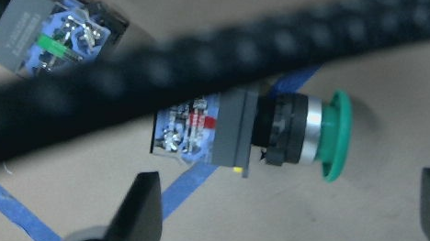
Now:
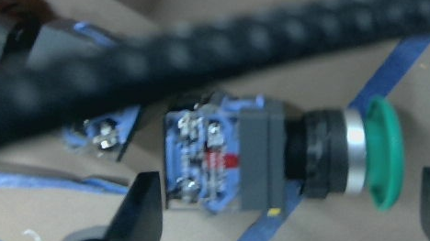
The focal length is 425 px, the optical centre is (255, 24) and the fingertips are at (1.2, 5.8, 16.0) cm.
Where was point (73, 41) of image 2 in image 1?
[44, 0]
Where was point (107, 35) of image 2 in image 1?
out of view
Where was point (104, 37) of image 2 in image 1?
out of view
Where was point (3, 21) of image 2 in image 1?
out of view
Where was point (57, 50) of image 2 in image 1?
[30, 8]
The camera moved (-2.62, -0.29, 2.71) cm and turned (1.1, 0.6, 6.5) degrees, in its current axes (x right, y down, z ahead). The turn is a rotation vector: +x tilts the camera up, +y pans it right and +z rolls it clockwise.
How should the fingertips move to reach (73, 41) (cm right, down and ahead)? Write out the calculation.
In image 1: (44, 0)
Lens distortion: small
Corrected for the turn = (44, 0) rotated by (-1.1, -0.6, -6.5) degrees = (38, 32)
Parallax in x = 38 - 73 = -35 px
Pixels from centre = 38 - 255 = -217 px
Depth = (focal length * move right - pixels from centre * move ahead) / parallax = (425 * (-2.62) - (-217) * 2.71) / (-35) = (-1113.5 - (-588.07)) / (-35) = -525.43 / (-35) = 15.0 cm
Right of the camera = (x - centre x) * depth / focal length = (73 - 255) * 15.0 / 425 = -6.4 cm
Down from the camera = (y - centre y) * depth / focal length = (41 - 24) * 15.0 / 425 = 0.6 cm
Offset = (right, down, depth) - fingertips = (-6.4, 0.6, 15.0) - (1.2, 5.8, 16.0) = (-7.6, -5.2, -1.0) cm
Is that point where the fingertips would close? no
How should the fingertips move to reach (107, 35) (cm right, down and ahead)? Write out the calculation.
In image 1: out of view, so can't triangulate
Estimated depth ~ 15.8 cm
Right of the camera = (x - centre x) * depth / focal length = (107 - 255) * 15.8 / 425 = -5.5 cm
Down from the camera = (y - centre y) * depth / focal length = (35 - 24) * 15.8 / 425 = 0.4 cm
Offset = (right, down, depth) - fingertips = (-5.5, 0.4, 15.8) - (1.2, 5.8, 16.0) = (-6.7, -5.4, -0.2) cm
Is that point where the fingertips would close? no
